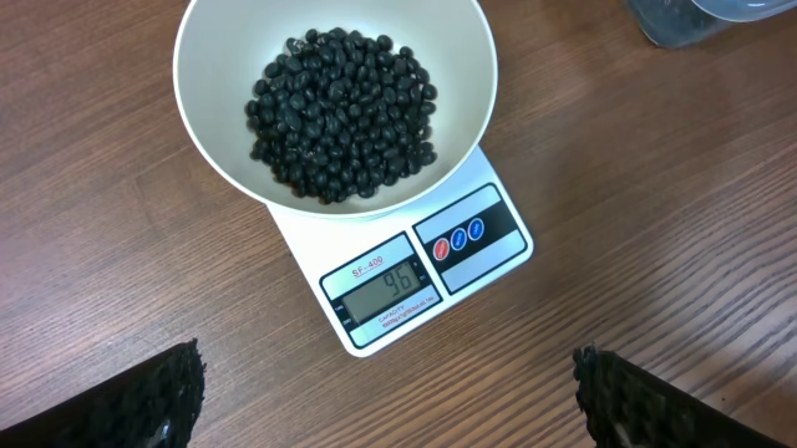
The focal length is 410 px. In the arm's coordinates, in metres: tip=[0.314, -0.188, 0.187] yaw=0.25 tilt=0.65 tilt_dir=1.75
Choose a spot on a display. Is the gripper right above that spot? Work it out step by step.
Display: at (396, 284)
Going straight down, the gripper lands at: (383, 324)
Error right in the picture ≈ 0.008 m
Error up in the picture ≈ 0.027 m
Picture right, in the arm's axes = (cos(yaw), sin(yaw)) = (cos(0.25), sin(0.25)) = (0.969, 0.247)
Picture up, in the arm's axes = (-sin(yaw), cos(yaw)) = (-0.247, 0.969)
Move = error right × picture right + error up × picture up = 0.008 × (0.969, 0.247) + 0.027 × (-0.247, 0.969) = (0.001, 0.028) m
Goal = tip + move = (0.314, -0.188) + (0.001, 0.028) = (0.315, -0.160) m
Length of the move = √(0.001² + 0.028²) = 0.028 m
Lined up (within 0.02 m)? 0.028 ≥ 0.02, so no
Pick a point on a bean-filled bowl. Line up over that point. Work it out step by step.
Bean-filled bowl: at (333, 137)
Going straight down, the gripper lands at: (383, 324)
Error right in the picture ≈ -0.035 m
Error up in the picture ≈ 0.117 m
Picture right, in the arm's axes = (cos(yaw), sin(yaw)) = (cos(0.25), sin(0.25)) = (0.969, 0.247)
Picture up, in the arm's axes = (-sin(yaw), cos(yaw)) = (-0.247, 0.969)
Move = error right × picture right + error up × picture up = -0.035 × (0.969, 0.247) + 0.117 × (-0.247, 0.969) = (-0.063, 0.105) m
Goal = tip + move = (0.314, -0.188) + (-0.063, 0.105) = (0.251, -0.083) m
Length of the move = √((-0.063)² + 0.105²) = 0.122 m
Lined up before the move (within 0.02 m)? 0.122 ≥ 0.02, so no
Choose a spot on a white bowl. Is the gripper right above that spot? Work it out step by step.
White bowl: at (233, 32)
Going straight down, the gripper lands at: (383, 324)
Error right in the picture ≈ -0.094 m
Error up in the picture ≈ 0.172 m
Picture right, in the arm's axes = (cos(yaw), sin(yaw)) = (cos(0.25), sin(0.25)) = (0.969, 0.247)
Picture up, in the arm's axes = (-sin(yaw), cos(yaw)) = (-0.247, 0.969)
Move = error right × picture right + error up × picture up = -0.094 × (0.969, 0.247) + 0.172 × (-0.247, 0.969) = (-0.134, 0.143) m
Goal = tip + move = (0.314, -0.188) + (-0.134, 0.143) = (0.180, -0.045) m
Length of the move = √((-0.134)² + 0.143²) = 0.196 m
Lined up (within 0.02 m)? 0.196 ≥ 0.02, so no
